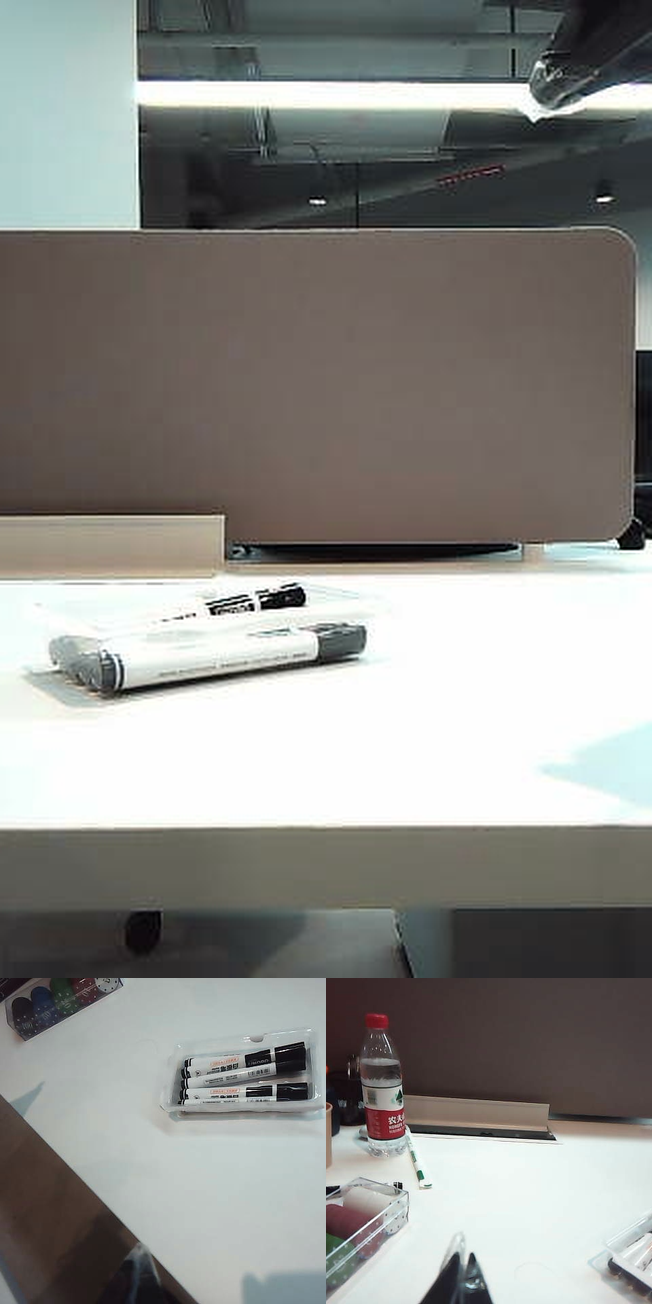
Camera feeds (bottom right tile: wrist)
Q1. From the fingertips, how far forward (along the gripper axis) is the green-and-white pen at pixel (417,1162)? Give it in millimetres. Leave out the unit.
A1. 364

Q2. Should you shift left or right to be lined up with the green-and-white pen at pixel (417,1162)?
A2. left

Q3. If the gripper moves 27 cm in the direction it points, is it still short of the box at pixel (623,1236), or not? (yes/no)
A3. no

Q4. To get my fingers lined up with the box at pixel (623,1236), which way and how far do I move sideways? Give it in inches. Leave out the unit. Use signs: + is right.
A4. 6.4

